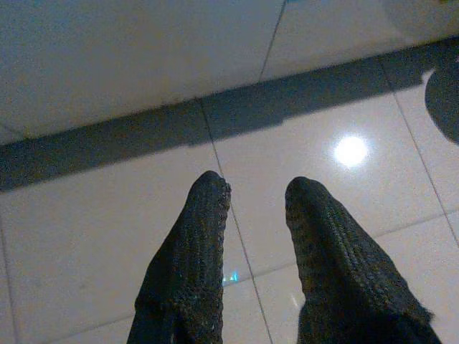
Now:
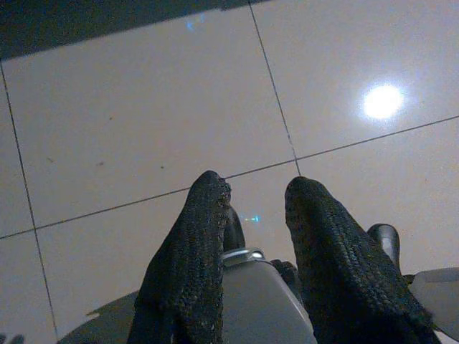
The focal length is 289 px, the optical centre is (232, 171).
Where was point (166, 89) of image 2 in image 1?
[144, 224]
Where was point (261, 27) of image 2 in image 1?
[221, 169]
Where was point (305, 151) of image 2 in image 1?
[259, 272]
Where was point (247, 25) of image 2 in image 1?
[210, 168]
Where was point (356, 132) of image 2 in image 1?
hidden
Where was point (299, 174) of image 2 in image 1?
[254, 292]
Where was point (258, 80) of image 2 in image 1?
hidden
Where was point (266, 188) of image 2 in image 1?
[227, 305]
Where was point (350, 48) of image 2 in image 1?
hidden
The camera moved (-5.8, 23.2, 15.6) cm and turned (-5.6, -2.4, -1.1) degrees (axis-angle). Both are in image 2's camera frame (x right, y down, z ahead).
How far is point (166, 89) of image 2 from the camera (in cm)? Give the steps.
In image 1: (144, 224)
Lens distortion: small
With the camera's turn undone = (144, 224) rotated by (5.6, 2.4, 1.1) degrees = (157, 193)
Parallax in y = 193 - 89 = 104 px
Pixels from centre = 193 - 171 = 22 px
Depth = (focal length * move down - pixels from centre * move ahead) / parallax = (289 * 23.2 - 22 * 15.6) / 104 = (6704.8 - 343.2) / 104 = 6361.6 / 104 = 61.2 cm
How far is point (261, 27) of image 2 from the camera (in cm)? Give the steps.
In image 1: (221, 169)
Lens distortion: small
With the camera's turn undone = (221, 169) rotated by (5.6, 2.4, 1.1) degrees = (233, 141)
Parallax in y = 141 - 27 = 114 px
Pixels from centre = 141 - 171 = -30 px
Depth = (focal length * move down - pixels from centre * move ahead) / parallax = (289 * 23.2 - (-30) * 15.6) / 114 = (6704.8 - (-468)) / 114 = 7172.8 / 114 = 62.9 cm
